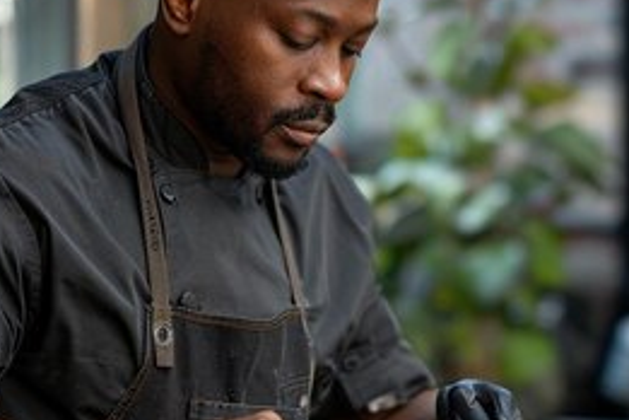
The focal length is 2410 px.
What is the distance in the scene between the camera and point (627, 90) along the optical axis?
7.92 m

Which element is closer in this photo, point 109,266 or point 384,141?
point 109,266

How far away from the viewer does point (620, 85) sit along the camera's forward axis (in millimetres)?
8191

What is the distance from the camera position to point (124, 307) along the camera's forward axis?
10.2 ft

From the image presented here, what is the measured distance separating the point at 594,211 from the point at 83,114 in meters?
5.32

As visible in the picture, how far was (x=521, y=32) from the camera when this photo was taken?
25.4 ft

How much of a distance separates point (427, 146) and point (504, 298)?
562 millimetres

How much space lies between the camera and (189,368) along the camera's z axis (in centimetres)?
318

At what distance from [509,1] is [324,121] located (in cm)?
485

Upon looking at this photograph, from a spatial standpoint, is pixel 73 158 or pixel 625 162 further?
pixel 625 162

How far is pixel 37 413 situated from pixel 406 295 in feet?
16.4

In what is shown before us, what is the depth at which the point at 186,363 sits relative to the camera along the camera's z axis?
125 inches

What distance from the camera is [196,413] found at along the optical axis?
10.4ft

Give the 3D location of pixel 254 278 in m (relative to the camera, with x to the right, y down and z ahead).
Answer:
(-0.08, 0.09, 3.28)

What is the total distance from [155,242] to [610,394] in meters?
4.32

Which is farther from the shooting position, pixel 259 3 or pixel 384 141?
pixel 384 141

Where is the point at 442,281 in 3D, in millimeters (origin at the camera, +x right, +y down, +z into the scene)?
(413, 230, 7799)

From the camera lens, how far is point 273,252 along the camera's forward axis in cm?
335

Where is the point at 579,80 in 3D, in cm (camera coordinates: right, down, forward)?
(93, -45, 841)

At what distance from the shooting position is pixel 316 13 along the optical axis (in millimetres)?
3082

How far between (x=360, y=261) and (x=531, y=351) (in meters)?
4.14
